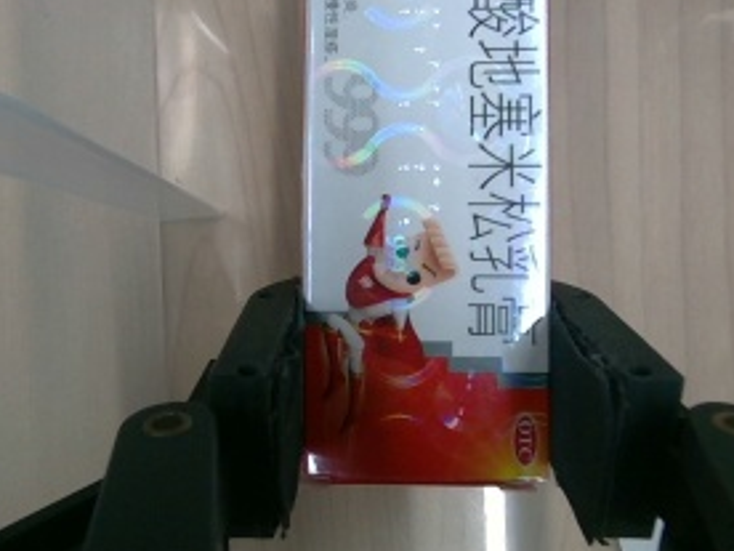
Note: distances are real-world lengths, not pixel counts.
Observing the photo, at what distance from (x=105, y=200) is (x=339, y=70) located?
8.0 centimetres

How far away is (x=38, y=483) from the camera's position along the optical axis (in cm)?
14.4

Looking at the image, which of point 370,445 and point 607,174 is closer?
point 370,445

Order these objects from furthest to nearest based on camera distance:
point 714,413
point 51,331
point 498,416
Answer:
point 51,331, point 498,416, point 714,413

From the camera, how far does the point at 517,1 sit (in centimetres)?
9.2

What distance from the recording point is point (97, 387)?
0.474 ft

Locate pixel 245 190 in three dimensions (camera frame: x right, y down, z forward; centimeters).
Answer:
(-3.0, -2.1, 14.4)

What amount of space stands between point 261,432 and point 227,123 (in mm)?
95

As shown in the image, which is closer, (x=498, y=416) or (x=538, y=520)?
(x=498, y=416)

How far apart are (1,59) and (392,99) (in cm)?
11.0

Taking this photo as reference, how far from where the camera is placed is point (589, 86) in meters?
0.146

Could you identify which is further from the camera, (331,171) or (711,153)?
(711,153)

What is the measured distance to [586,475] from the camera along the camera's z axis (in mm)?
77

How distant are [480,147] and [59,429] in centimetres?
12.4

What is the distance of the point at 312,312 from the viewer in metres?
0.093

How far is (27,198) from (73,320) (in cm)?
3.2

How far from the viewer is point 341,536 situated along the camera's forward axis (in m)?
0.145

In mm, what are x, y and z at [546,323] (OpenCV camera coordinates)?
(28, 8, 90)

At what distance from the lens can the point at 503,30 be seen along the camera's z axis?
9.2cm

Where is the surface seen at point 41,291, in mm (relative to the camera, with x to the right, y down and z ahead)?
(-81, 4, 144)

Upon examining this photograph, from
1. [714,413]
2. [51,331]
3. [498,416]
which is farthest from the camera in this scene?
[51,331]

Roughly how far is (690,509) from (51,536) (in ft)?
0.235

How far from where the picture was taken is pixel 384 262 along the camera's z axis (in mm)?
92
